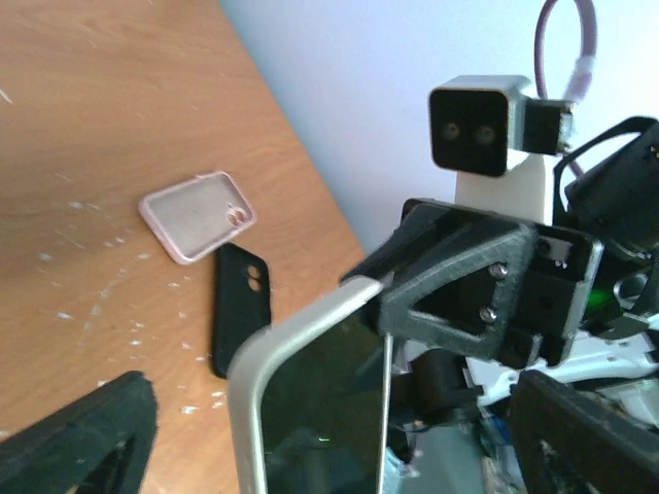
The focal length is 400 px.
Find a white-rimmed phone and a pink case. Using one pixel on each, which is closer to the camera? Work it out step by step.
White-rimmed phone: pixel (310, 378), depth ≈ 12.8 cm
Pink case: pixel (200, 213), depth ≈ 44.4 cm
Compare the depths: 12.8 < 44.4
Closer: white-rimmed phone
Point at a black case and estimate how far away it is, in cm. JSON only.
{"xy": [241, 309], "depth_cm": 43.2}
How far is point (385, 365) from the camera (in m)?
0.166
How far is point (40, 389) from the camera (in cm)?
25.5
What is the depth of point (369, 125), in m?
0.753
